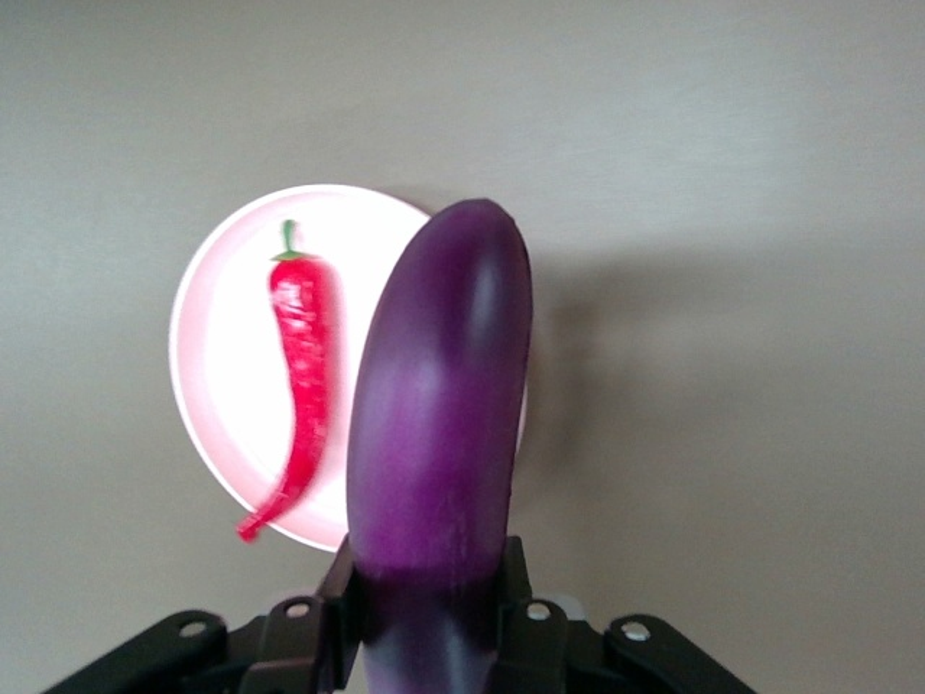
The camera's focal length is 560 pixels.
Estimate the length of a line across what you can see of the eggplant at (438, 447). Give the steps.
True size ~ 3.7 cm
Endpoints: (350, 437), (514, 456)
Size in pixels = sqrt((514 - 350)**2 + (456 - 437)**2) = 165 px
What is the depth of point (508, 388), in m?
0.122
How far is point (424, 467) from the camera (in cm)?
11.5
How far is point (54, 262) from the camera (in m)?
0.346
